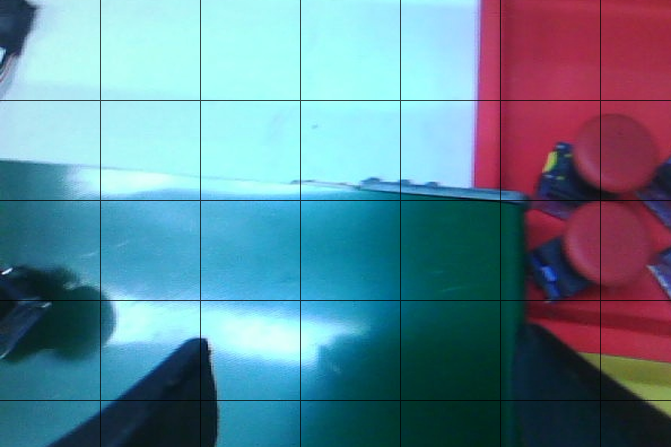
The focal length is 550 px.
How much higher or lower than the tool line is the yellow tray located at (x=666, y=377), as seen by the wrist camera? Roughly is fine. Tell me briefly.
Moving 4 in down aligns it.
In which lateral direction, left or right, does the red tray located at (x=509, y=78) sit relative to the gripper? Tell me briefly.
It's right for the red tray located at (x=509, y=78).
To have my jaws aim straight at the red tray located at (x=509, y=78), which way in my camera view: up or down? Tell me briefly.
Move up in the image.
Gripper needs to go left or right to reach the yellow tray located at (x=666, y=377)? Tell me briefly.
Easy: right.
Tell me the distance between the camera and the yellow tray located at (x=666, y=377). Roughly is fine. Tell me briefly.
Maybe 11 in.
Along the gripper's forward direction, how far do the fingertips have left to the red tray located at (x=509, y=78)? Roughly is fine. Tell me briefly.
10 in or so.
